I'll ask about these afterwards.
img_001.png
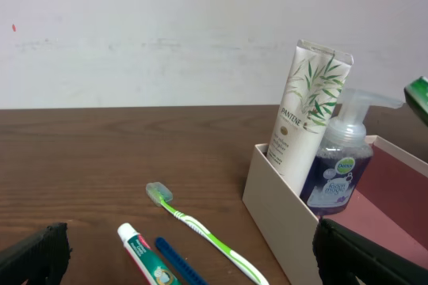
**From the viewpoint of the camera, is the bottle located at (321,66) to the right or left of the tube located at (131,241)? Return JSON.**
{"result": "right"}

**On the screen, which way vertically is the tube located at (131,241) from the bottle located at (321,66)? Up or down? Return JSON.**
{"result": "down"}

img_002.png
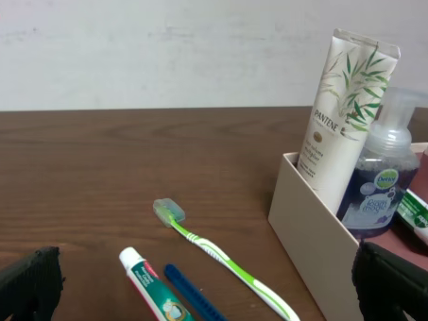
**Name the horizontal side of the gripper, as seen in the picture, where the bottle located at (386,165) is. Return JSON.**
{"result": "right"}

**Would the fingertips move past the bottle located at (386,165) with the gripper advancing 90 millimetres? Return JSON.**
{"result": false}

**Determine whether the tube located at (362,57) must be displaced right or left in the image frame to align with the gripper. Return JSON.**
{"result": "left"}

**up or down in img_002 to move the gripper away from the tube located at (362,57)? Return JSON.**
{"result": "down"}

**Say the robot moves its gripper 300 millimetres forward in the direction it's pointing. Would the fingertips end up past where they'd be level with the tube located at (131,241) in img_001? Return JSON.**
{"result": true}

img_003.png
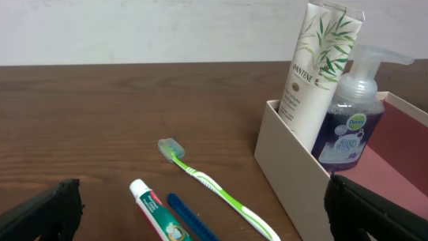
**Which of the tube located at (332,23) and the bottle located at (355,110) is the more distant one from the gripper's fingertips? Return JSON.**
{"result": "bottle"}

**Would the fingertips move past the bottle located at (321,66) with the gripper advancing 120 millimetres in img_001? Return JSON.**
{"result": false}

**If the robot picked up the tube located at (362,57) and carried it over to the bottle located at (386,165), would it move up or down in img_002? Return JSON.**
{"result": "down"}

